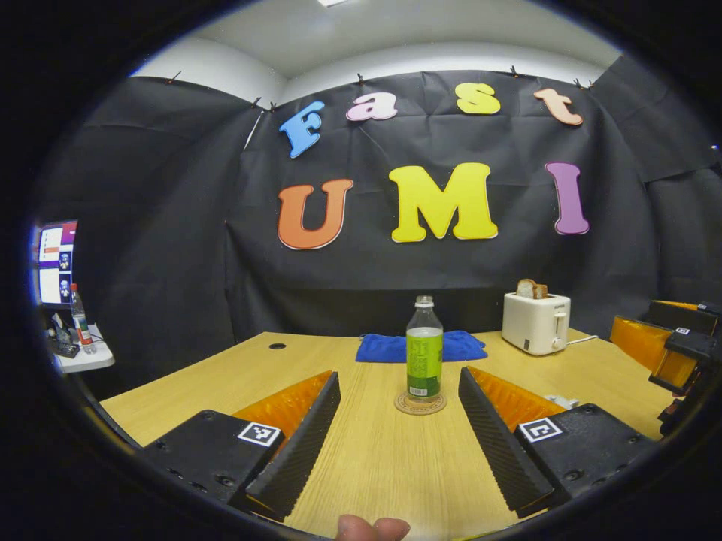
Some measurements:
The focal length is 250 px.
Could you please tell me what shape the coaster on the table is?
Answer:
The coaster is round.
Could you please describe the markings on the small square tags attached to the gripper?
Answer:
The tags have a black and white blocky pattern, like a printed marker code.
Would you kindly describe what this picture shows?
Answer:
A two-jawed gripper reaches over a wooden table holding a bottle with a green label, a blue cloth and a white toaster, with colourful letters on a black backdrop behind.
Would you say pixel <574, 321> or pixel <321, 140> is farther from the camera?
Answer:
pixel <321, 140>
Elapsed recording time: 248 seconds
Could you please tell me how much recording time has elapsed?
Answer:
The elapsed recording time is 248 seconds.
